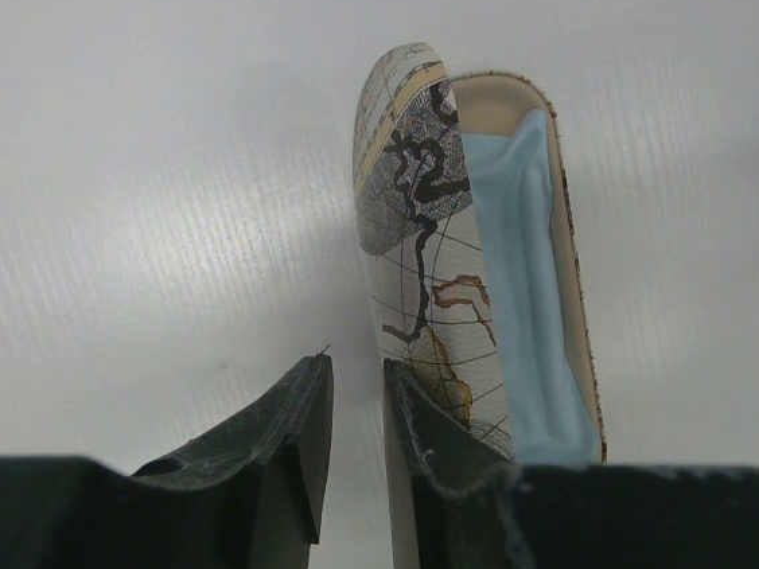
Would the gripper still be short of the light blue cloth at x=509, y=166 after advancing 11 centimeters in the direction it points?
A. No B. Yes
A.
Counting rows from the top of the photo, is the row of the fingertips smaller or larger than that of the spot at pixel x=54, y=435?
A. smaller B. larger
A.
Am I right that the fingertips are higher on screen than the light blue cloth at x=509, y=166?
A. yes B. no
B.
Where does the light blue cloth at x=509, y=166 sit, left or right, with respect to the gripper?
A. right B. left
A.
